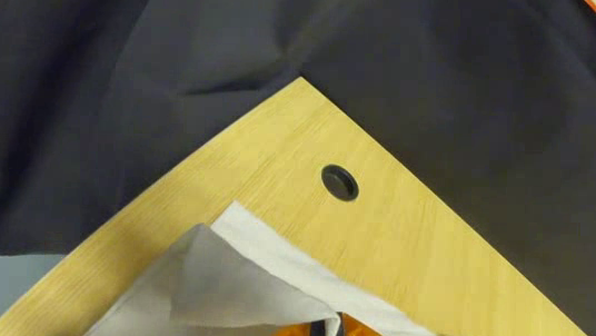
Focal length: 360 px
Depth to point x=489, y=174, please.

roughly 50.8 cm

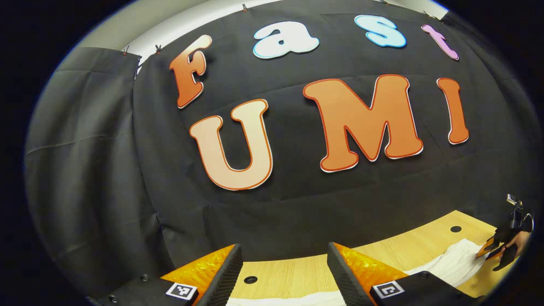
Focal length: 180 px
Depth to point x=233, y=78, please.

roughly 59.8 cm

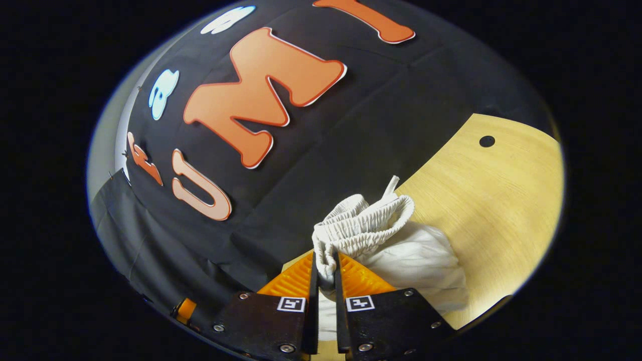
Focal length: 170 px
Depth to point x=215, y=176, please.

roughly 43.1 cm

